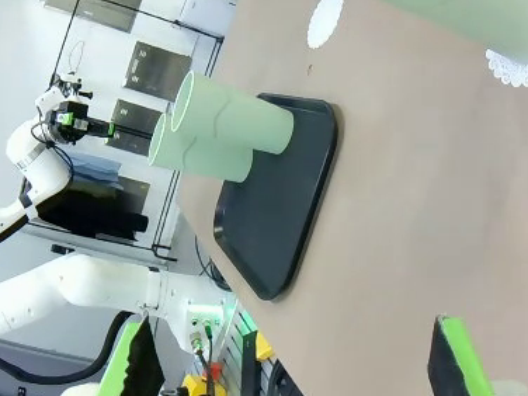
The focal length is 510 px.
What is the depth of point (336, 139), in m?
0.59
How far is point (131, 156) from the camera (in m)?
4.28
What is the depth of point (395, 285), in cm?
43.9
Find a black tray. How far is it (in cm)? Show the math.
Location: (267, 212)
Endpoints: (244, 276), (303, 99)
Size in the image = sqrt((303 - 244)^2 + (276 - 99)^2) = 187 px
Physical size ≈ 26.3 cm
Depth = focal length * physical size / size in the image = 510 * 26.3 / 187 = 71.7 cm
